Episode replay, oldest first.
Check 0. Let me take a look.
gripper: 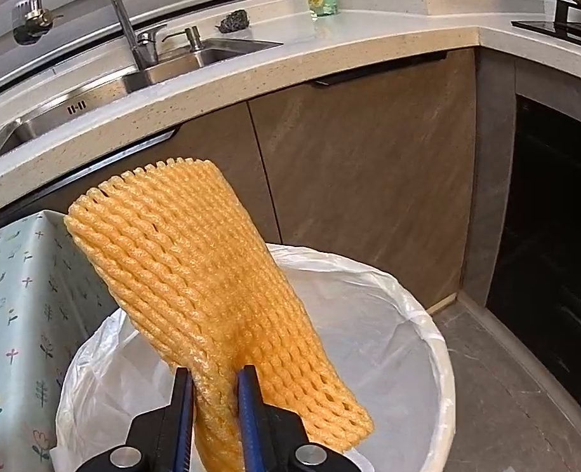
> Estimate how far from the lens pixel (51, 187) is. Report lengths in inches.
17.4 inches
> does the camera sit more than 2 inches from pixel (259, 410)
yes
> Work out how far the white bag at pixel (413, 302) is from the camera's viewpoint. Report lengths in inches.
9.4 inches
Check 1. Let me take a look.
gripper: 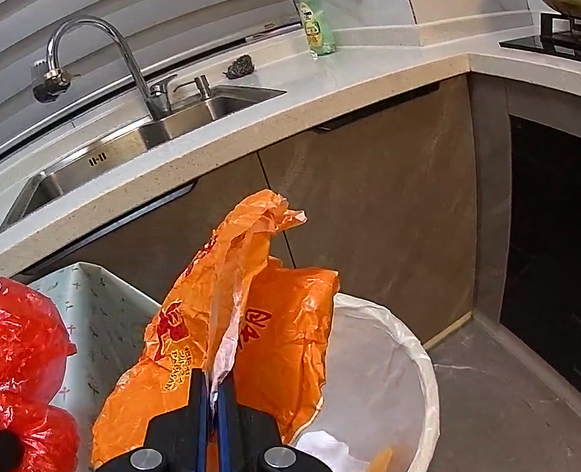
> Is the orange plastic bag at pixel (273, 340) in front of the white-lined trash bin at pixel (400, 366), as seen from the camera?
yes
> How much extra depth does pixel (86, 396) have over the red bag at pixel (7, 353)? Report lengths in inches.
5.7 inches
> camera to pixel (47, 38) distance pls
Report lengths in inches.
32.7 inches
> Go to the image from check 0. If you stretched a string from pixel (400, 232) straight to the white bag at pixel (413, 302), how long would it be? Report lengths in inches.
23.8 inches
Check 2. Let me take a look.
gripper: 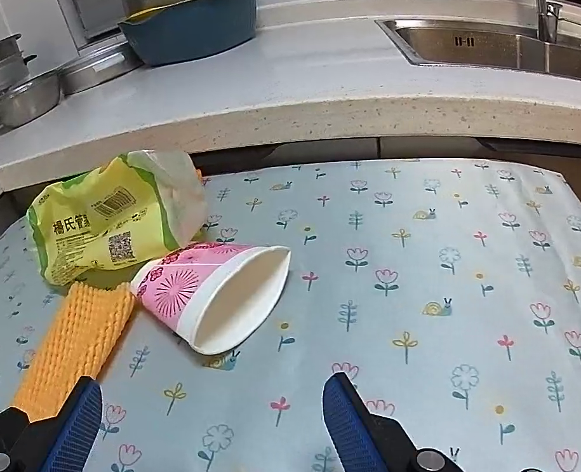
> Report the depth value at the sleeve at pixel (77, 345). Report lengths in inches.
9.1 inches
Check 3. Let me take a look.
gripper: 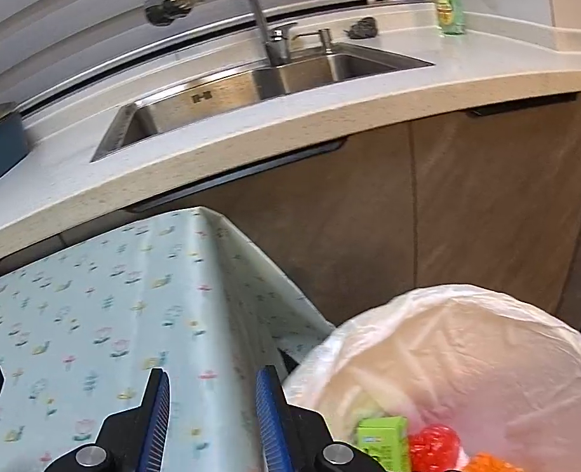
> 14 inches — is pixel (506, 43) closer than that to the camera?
no
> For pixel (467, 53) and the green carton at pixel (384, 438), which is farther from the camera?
pixel (467, 53)
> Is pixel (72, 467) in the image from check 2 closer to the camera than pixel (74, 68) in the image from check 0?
yes
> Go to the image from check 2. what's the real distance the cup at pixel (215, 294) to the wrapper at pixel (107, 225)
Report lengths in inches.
4.6 inches
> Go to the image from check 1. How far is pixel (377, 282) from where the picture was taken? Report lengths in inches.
32.7 inches
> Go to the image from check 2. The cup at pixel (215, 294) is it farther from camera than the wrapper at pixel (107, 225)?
no
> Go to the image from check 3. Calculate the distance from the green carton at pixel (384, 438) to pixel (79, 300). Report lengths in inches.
12.9 inches
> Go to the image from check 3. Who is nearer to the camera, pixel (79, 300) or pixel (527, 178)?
pixel (79, 300)
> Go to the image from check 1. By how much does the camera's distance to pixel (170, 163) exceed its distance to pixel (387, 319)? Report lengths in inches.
9.3 inches
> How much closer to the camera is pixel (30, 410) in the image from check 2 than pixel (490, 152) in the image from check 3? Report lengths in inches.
15.6 inches
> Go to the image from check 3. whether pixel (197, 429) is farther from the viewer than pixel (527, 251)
no
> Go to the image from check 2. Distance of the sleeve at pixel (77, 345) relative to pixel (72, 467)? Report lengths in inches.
7.2 inches
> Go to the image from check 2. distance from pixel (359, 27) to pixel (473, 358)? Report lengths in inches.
26.3 inches
